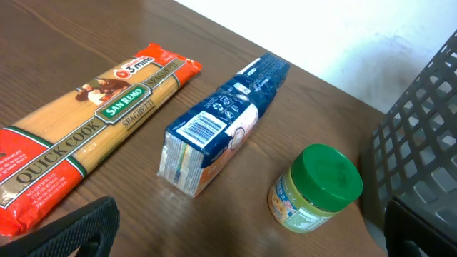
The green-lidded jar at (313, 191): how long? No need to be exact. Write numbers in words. Four inches
